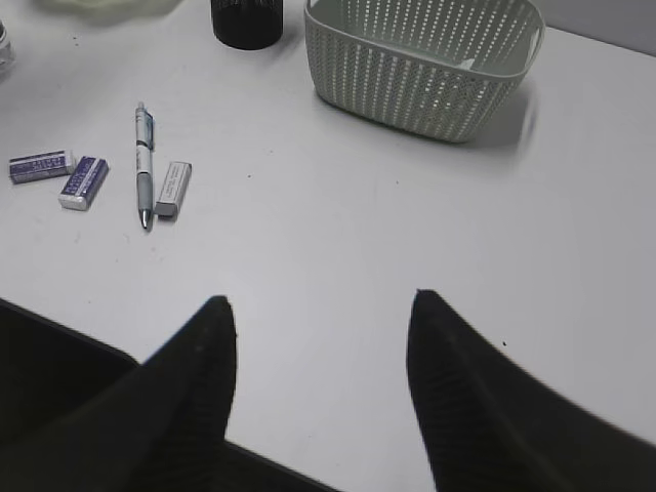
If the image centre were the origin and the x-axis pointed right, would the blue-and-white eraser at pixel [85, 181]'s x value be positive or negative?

negative

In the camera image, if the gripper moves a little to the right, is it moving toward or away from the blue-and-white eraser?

away from

